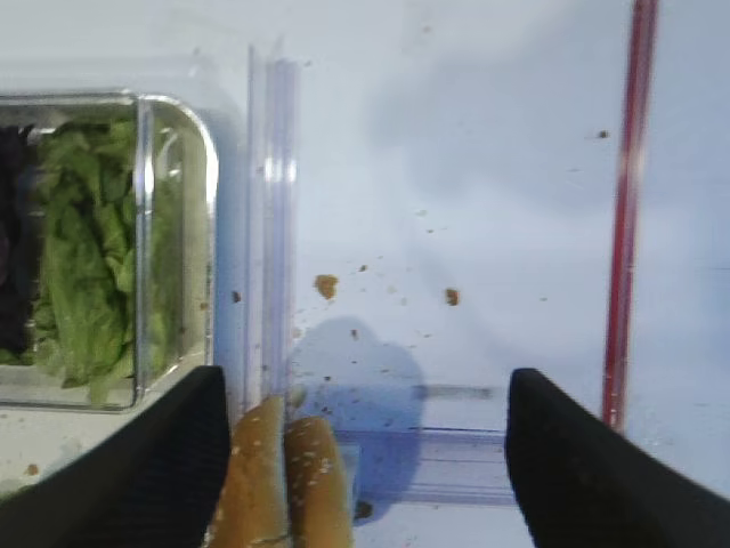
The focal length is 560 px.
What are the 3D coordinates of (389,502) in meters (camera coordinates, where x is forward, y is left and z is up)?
(0.285, -0.011, -0.125)

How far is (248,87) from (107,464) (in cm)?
22.7

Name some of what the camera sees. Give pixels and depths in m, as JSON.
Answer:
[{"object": "red strip", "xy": [625, 216], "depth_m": 0.264}, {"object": "top buns", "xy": [280, 475], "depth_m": 0.200}, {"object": "crumb-speckled white table", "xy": [478, 171], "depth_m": 0.269}]

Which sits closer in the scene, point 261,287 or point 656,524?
point 656,524

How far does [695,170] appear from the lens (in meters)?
0.260

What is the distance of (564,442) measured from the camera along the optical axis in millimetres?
90

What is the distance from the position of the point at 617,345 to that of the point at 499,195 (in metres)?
0.092

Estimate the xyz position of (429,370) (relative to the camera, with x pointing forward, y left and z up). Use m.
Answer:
(0.278, -0.031, -0.057)

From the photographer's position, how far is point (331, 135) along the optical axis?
0.899ft

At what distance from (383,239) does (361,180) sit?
3.1 centimetres

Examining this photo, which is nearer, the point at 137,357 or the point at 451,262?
the point at 137,357

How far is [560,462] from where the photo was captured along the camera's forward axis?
92 millimetres

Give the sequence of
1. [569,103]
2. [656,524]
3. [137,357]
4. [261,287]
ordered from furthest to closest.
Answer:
1. [261,287]
2. [569,103]
3. [137,357]
4. [656,524]

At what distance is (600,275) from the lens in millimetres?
268

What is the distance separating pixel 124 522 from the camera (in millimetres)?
74

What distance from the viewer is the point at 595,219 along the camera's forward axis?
0.872 ft

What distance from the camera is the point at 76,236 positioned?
0.256m
